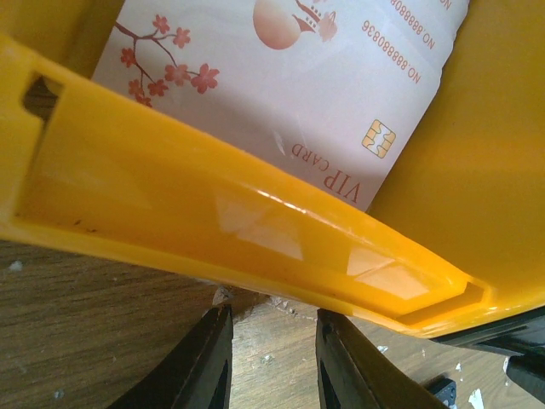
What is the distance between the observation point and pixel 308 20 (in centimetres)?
8.0

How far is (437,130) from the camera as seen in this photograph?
0.105m

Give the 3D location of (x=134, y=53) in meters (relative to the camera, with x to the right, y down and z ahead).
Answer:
(-0.028, -0.031, 0.067)

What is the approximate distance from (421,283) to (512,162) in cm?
4.3

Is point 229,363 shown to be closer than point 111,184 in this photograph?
No

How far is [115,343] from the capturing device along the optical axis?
0.082 meters

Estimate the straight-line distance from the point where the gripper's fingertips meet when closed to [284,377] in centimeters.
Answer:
2.9

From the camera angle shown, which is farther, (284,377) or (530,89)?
(284,377)

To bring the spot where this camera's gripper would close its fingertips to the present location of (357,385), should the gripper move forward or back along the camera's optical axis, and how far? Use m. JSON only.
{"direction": "back", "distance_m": 0.036}

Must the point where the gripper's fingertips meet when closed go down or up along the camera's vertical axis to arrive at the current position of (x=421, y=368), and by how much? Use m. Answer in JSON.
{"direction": "down", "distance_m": 0.041}

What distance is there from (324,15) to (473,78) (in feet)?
0.176

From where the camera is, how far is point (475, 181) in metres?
0.092

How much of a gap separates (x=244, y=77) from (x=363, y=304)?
0.199 feet

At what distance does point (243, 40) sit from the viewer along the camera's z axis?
0.075 metres

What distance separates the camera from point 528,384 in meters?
0.105

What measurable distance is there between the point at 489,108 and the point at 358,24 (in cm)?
4.5

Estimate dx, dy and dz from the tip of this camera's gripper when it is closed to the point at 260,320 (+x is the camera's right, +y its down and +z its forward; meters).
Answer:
(-0.004, 0.001, 0.009)

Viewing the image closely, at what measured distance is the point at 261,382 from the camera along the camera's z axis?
108mm

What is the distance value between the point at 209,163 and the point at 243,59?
4.1 cm

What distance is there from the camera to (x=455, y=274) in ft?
0.246

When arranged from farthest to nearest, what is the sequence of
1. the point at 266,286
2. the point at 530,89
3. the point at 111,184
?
the point at 530,89 → the point at 266,286 → the point at 111,184

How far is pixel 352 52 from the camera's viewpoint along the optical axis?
0.087m

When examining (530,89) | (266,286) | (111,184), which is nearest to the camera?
(111,184)

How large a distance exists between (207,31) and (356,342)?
73mm

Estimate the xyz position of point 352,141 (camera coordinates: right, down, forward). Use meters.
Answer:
(0.023, -0.019, 0.094)

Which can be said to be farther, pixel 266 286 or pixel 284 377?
pixel 284 377

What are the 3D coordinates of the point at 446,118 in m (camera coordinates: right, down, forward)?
(0.055, -0.028, 0.104)
